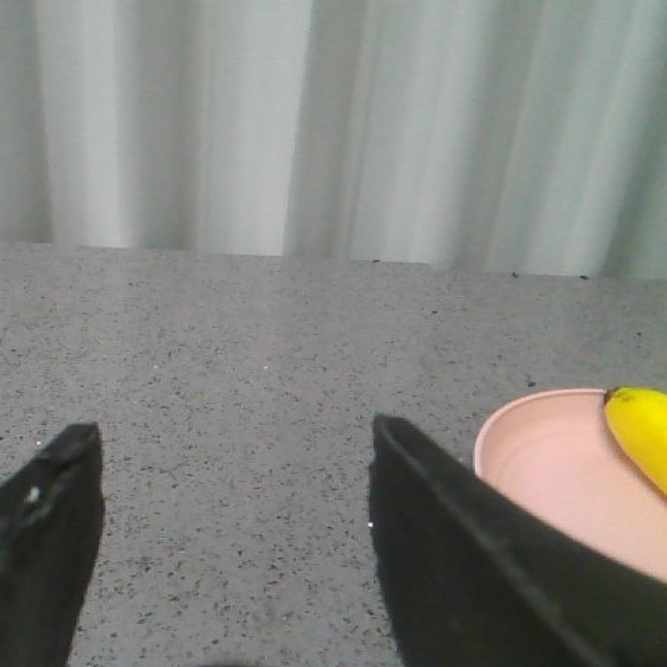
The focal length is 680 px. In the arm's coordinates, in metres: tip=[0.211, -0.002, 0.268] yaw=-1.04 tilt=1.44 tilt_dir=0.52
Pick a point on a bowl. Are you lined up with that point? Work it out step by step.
Bowl: at (548, 452)
Where the gripper would land if lowered vertically: below the image
Offset right in the image ≈ 0.199 m
Offset up in the image ≈ 0.223 m
Image right, in the arm's axes = (cos(yaw), sin(yaw)) = (cos(-1.04), sin(-1.04)) = (0.506, -0.862)
Image up, in the arm's axes = (-sin(yaw), cos(yaw)) = (0.862, 0.506)
Move = offset right * image right + offset up * image up = 0.199 * (0.506, -0.862) + 0.223 * (0.862, 0.506) = (0.293, -0.059) m
Goal = tip + move = (0.211, -0.002) + (0.293, -0.059) = (0.504, -0.061) m
Distance to move = sqrt(0.293^2 + (-0.059)^2) = 0.299 m
Lined up (within 0.02 m)? 0.299 >= 0.02, so no
